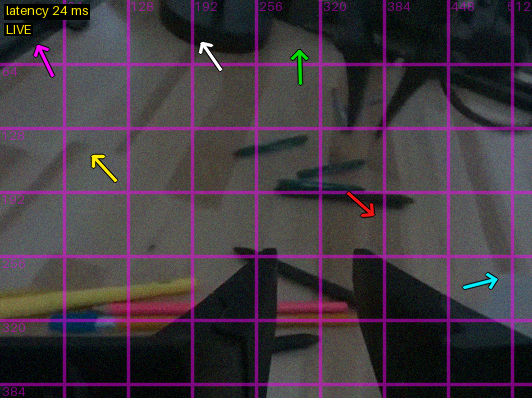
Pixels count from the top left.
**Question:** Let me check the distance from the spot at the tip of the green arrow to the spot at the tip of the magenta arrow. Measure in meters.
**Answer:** 0.317 m.

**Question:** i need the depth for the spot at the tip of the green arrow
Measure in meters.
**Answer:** 0.514 m.

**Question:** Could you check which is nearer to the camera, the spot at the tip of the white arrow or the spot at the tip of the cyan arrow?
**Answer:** The spot at the tip of the cyan arrow.

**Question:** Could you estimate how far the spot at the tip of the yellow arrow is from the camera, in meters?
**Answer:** 0.298 m.

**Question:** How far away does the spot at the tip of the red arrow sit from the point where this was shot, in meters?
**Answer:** 0.334 m.

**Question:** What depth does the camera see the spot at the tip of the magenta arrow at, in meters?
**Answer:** 0.375 m.

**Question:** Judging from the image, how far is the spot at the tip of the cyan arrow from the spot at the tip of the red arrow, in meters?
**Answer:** 0.127 m.

